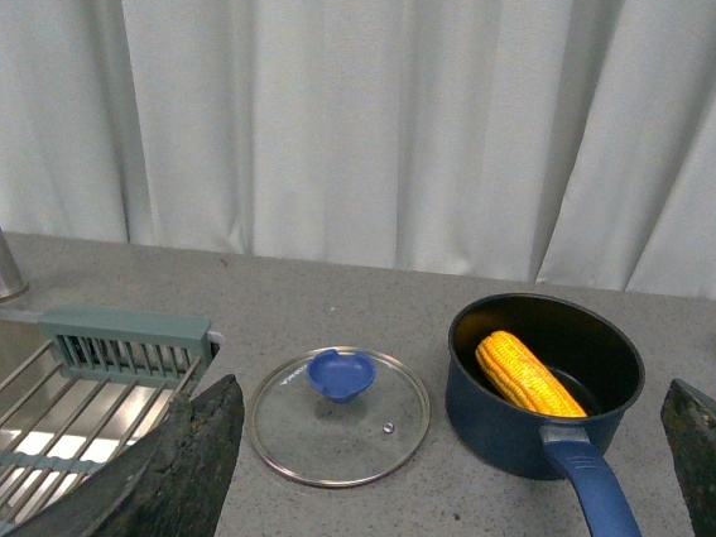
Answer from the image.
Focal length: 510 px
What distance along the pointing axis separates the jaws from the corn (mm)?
276 mm

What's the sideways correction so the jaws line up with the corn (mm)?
94 mm right

